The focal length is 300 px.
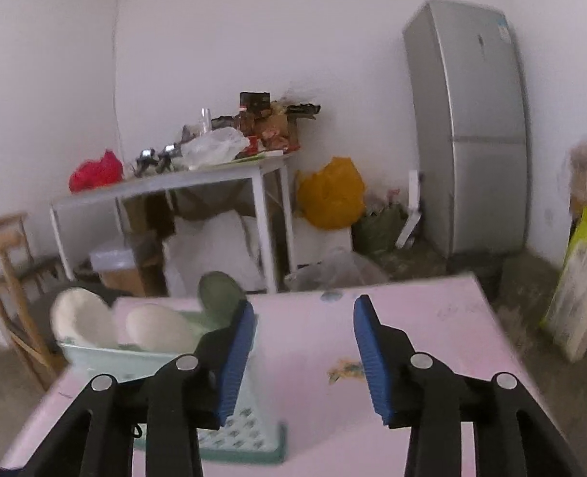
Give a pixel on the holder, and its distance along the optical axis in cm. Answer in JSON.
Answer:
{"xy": [208, 398], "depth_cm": 6.8}

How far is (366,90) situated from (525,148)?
3.811ft

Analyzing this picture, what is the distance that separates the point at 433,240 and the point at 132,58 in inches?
111.93

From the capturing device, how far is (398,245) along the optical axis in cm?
195.4

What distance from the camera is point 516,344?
2.755 feet

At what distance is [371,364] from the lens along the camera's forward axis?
87 mm

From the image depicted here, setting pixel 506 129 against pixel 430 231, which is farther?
pixel 430 231

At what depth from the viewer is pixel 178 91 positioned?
2015 millimetres

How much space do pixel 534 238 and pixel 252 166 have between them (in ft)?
5.949

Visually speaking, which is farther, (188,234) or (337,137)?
(337,137)

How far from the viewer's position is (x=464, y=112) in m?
1.337

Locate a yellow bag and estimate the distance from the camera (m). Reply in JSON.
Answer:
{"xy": [329, 195], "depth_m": 1.675}

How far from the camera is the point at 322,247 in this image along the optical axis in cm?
174.6

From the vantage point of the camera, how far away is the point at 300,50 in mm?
1844

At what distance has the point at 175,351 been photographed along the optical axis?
18.4 cm

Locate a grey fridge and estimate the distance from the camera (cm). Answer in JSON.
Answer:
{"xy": [469, 128], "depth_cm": 136.0}

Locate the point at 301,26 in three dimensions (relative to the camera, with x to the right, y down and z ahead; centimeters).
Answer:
(4.8, -155.9, 178.9)

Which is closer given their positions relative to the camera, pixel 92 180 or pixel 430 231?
pixel 92 180

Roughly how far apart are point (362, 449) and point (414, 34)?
6.977 feet

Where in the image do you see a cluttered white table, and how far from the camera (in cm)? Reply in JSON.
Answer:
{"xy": [192, 177], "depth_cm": 93.5}

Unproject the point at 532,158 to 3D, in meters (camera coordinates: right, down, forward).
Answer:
(1.513, -0.504, 1.390)
